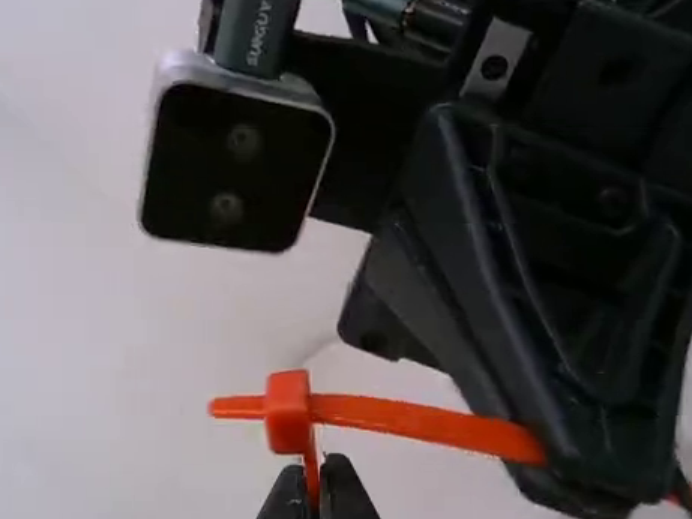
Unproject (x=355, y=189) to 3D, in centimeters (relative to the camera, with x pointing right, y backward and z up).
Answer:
(0.2, -16.9, 2.0)

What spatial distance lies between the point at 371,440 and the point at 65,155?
59.7 centimetres

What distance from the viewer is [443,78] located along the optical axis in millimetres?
153

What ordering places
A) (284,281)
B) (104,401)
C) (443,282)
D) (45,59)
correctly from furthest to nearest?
(284,281) > (45,59) > (104,401) > (443,282)

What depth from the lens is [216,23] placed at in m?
0.139

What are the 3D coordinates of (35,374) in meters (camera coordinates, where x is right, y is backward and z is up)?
(-0.299, -0.542, -0.110)

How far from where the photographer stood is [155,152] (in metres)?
0.136

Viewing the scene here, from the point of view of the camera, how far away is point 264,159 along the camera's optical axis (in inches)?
5.66

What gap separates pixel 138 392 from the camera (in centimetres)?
64.5

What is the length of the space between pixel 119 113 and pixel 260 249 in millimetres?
761

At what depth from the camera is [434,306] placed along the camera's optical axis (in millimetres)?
116

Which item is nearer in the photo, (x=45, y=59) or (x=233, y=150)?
(x=233, y=150)

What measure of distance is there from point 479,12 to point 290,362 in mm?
911

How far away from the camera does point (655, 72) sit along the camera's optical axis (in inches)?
5.18

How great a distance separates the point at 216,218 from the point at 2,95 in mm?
821

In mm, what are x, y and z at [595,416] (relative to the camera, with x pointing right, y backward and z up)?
(35, -84, -22)

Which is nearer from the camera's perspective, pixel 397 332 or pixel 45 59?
pixel 397 332

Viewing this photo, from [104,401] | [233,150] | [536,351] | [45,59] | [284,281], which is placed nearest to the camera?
[536,351]

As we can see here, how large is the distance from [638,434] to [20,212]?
753mm

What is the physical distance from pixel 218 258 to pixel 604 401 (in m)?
0.882

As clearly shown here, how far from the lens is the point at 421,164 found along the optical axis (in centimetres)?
13.3

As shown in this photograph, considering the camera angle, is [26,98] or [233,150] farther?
[26,98]

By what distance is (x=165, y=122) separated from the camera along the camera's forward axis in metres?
0.132
